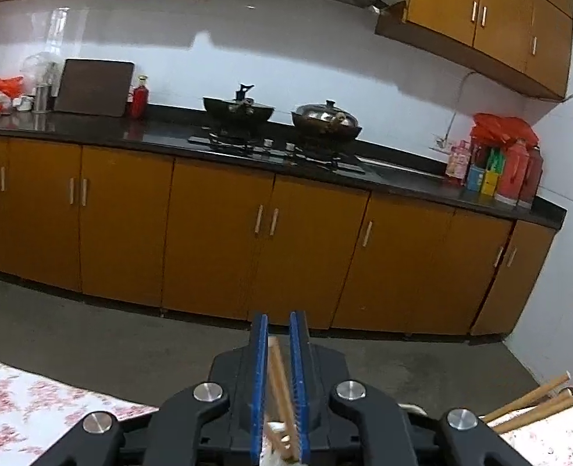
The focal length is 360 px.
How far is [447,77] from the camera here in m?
1.790

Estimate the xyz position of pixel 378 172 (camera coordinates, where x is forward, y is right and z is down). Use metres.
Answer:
(1.577, 0.417, -0.274)

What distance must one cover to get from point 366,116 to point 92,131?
1.365 m

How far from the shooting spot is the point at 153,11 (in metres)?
1.518

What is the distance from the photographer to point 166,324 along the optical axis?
4.871 ft

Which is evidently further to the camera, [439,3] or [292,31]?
[292,31]

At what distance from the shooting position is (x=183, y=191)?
1307 mm

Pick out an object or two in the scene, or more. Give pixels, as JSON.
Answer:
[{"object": "chopstick", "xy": [280, 392]}]

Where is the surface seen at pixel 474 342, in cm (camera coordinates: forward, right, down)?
(180.8, 109.4, 63.6)

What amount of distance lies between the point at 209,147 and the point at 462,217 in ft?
3.690

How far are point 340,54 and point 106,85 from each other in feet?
4.026

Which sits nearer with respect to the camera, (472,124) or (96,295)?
(96,295)

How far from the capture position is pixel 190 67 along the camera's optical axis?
1.649 metres

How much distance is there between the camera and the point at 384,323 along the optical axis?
1.642 meters

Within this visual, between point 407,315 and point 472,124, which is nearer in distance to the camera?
point 407,315

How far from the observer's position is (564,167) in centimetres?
154.8

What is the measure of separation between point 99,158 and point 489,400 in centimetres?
197.1

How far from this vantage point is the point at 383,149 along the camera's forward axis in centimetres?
189.7
